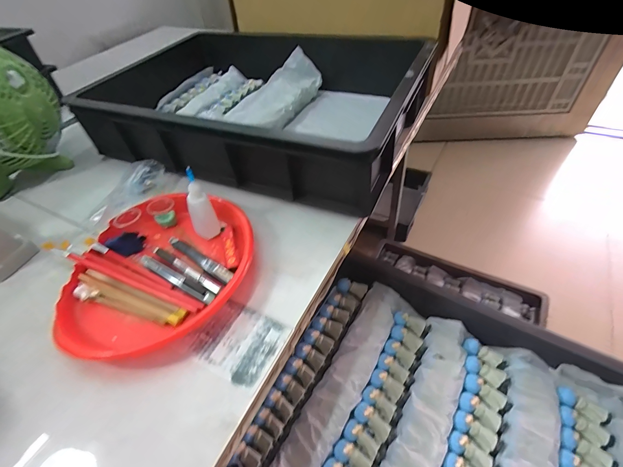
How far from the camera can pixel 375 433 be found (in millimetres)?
438

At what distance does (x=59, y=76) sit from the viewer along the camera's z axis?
96.3 centimetres

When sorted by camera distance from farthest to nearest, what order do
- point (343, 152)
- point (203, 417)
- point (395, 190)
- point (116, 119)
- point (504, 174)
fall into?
point (504, 174) > point (395, 190) > point (116, 119) > point (343, 152) > point (203, 417)

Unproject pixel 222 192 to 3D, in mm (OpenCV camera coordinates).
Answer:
(-147, -69, 518)

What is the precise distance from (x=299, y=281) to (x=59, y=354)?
0.280m

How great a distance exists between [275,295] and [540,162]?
7.023 ft

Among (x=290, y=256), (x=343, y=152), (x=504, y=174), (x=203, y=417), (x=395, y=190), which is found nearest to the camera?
(x=203, y=417)

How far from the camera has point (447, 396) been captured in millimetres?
440

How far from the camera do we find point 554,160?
189.6 centimetres

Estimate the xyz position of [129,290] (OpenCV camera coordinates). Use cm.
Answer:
(-23.2, 7.3, 39.9)

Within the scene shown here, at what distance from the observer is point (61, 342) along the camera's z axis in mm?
355

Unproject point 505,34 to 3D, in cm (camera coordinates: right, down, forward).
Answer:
(91.6, -94.0, 146.9)

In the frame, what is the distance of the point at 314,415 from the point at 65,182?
2.073ft

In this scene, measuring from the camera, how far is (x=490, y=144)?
1874 millimetres

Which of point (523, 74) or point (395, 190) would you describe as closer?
point (395, 190)

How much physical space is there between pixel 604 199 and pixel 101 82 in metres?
2.340

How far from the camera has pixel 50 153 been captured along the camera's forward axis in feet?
1.950

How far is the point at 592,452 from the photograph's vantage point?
0.401m

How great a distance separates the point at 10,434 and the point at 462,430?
1.692 ft

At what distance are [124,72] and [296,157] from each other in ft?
1.559

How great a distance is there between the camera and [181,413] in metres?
0.303

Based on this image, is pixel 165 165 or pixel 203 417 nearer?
pixel 203 417
